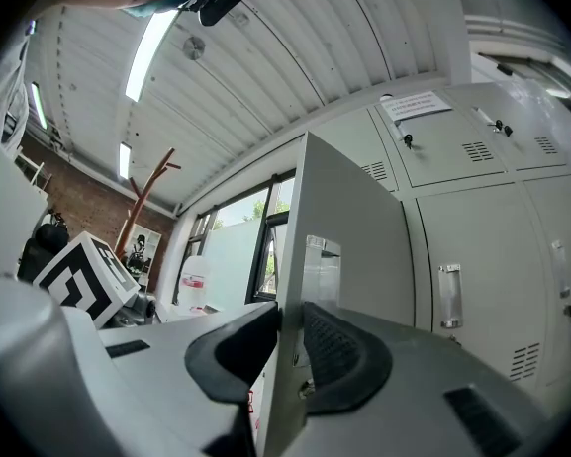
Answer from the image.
the surface at (177, 219) vs the surface at (415, 178) nearer camera = surface at (415, 178)
the surface at (217, 98) depth estimate (metres) = 1.28
camera-to-surface at (231, 95) distance (metres) = 1.26
further back: the surface at (304, 241) or the surface at (313, 127) = surface at (313, 127)
lens-to-surface at (278, 113) distance (metres) = 1.45
the surface at (415, 178) to the surface at (304, 241) straight line (metres) = 0.34
